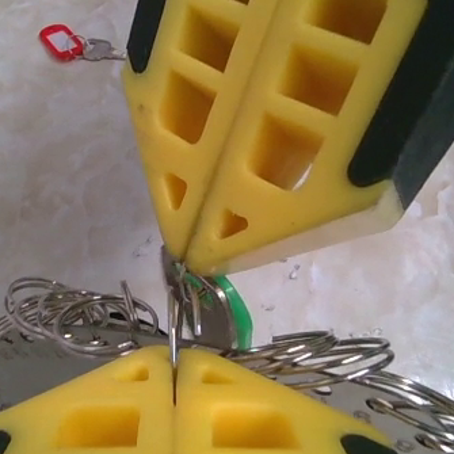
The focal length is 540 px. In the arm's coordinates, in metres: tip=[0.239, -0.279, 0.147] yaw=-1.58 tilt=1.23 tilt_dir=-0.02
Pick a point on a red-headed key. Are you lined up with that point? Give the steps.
Red-headed key: pixel (61, 42)
Spot straight below the gripper: below the image
Error right in the image ≈ -0.080 m
Error up in the image ≈ 0.305 m
Image right, in the arm's axes = (cos(yaw), sin(yaw)) = (cos(-1.58), sin(-1.58)) = (-0.009, -1.000)
Image up, in the arm's axes = (-sin(yaw), cos(yaw)) = (1.000, -0.009)
Move = error right × image right + error up × image up = -0.080 × (-0.009, -1.000) + 0.305 × (1.000, -0.009) = (0.306, 0.077) m
New position = tip + move = (0.239, -0.279) + (0.306, 0.077) = (0.545, -0.202) m
Distance to move = √(0.306² + 0.077²) = 0.316 m
Lined up (within 0.02 m)? 0.316 ≥ 0.02, so no
